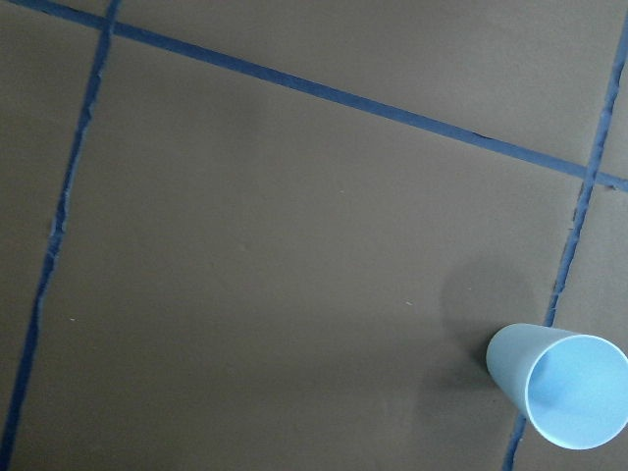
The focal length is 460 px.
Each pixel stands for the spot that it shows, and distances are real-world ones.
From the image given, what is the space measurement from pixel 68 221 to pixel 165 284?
0.089 metres

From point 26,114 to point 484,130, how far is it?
361 millimetres

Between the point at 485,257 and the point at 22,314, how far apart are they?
14.66 inches

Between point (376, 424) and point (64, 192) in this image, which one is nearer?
point (64, 192)

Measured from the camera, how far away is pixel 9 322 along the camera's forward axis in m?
0.354

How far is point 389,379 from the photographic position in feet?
1.235

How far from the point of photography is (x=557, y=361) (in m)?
0.369

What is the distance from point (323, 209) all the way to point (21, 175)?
0.235 m

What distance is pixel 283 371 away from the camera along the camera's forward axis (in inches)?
14.59

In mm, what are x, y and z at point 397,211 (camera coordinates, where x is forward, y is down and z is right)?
(371, -22, 68)

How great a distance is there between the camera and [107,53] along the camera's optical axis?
0.352 m

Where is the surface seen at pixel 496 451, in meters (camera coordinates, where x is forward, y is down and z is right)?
(0.384, 0.180, 0.153)

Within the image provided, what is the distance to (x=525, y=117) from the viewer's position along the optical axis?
375 mm

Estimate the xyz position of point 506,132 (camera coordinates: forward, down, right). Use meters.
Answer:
(0.374, -0.086, 0.158)

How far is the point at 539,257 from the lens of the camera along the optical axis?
381 millimetres

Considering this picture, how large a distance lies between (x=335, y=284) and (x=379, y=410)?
0.366ft

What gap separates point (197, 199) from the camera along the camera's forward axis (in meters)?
0.361

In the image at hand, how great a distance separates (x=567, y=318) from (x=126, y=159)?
0.384 metres

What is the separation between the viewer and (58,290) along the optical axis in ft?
1.167
